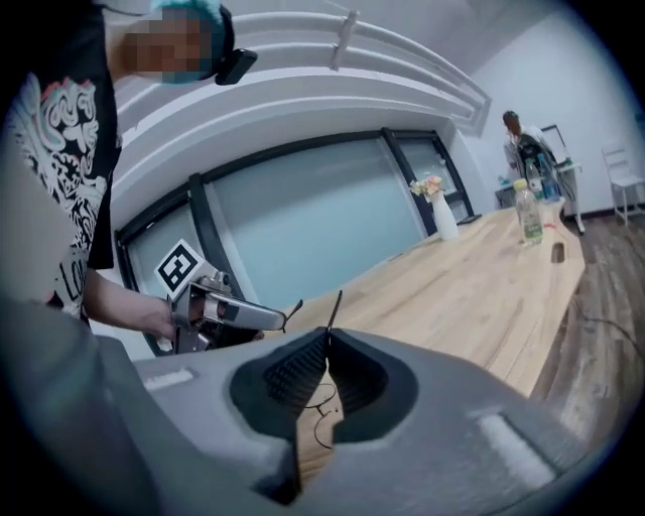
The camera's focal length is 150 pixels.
[request] Distance of the spot at (352, 183) from the lens? No need to be exact. Use a full sentence.
[reply] In camera coordinates, the spot at (352, 183) has a depth of 1.3 meters.
[request] At which pixel can you see a flower vase, and how far away, in m?
[reply] (435, 207), 0.7 meters
